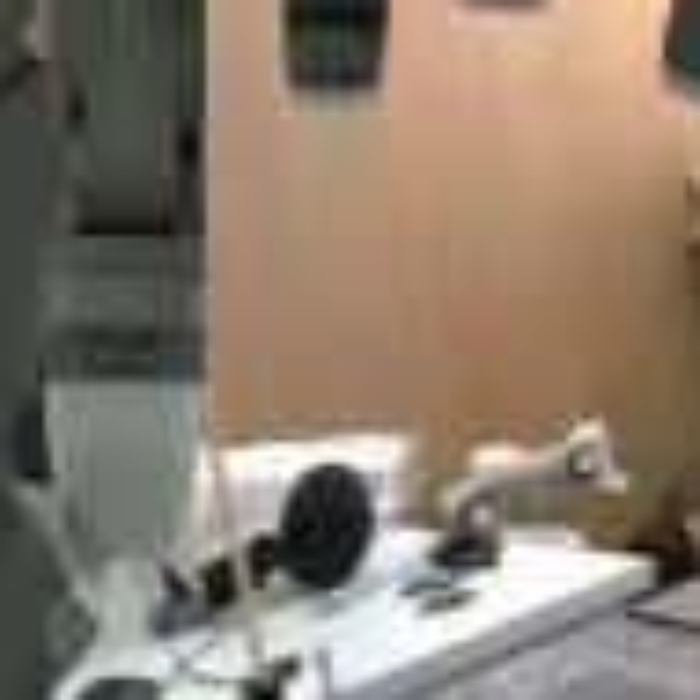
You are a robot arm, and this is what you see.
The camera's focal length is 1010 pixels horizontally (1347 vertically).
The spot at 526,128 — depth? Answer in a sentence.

It's 10.4 ft away.

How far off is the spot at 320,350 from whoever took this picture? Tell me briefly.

About 9.1 ft from the camera.

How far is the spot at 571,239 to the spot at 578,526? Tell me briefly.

Straight line: 2.2 ft.

